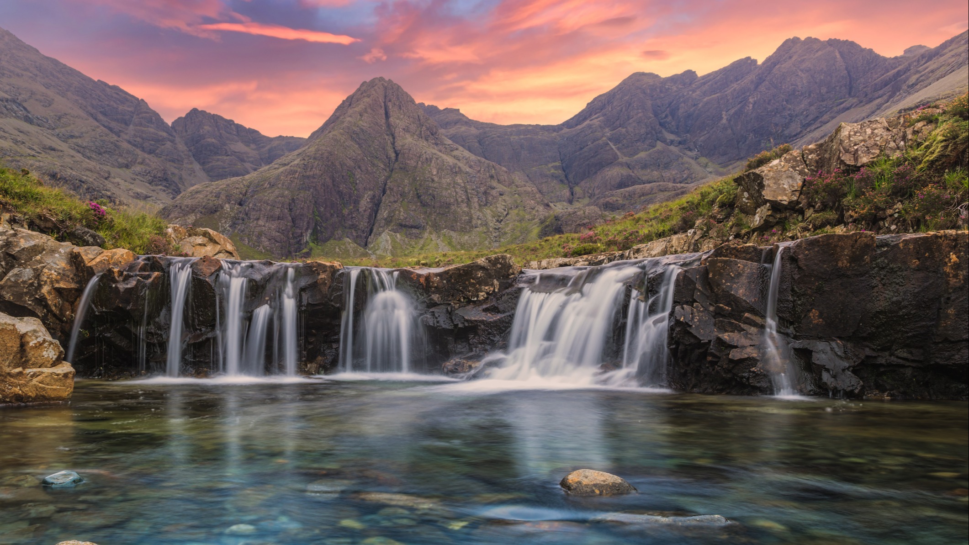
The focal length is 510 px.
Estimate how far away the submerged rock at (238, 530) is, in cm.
486.7
